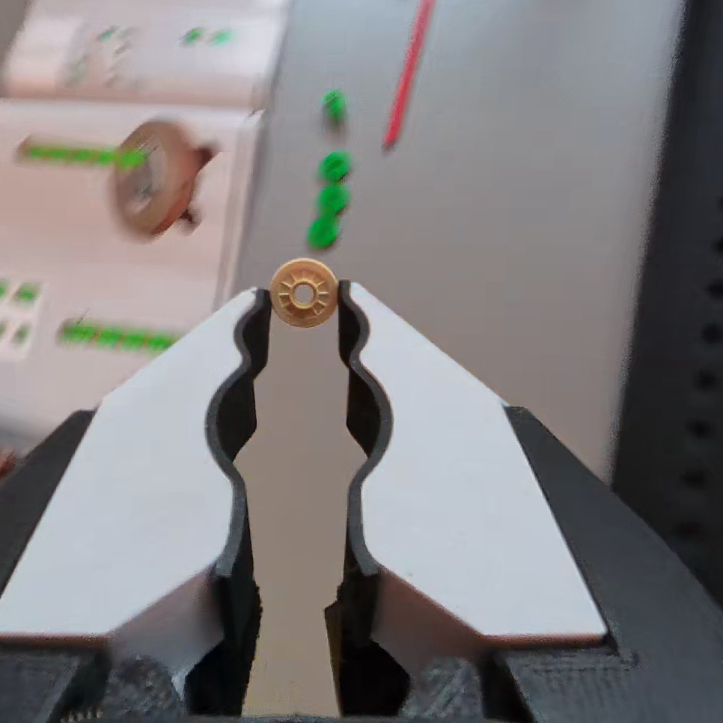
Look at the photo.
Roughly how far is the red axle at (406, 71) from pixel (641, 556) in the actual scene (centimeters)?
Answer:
Estimated: 32.6 cm.
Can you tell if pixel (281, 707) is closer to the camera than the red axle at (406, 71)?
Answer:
Yes
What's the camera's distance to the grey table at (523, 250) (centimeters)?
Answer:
Approximately 31.9 cm.
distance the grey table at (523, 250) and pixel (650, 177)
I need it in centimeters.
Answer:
Approximately 7.3 cm.
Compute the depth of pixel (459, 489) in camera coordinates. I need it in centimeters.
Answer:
I'd estimate 8.3 cm.
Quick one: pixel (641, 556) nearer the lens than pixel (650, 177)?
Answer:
Yes
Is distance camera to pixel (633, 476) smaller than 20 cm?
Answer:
No
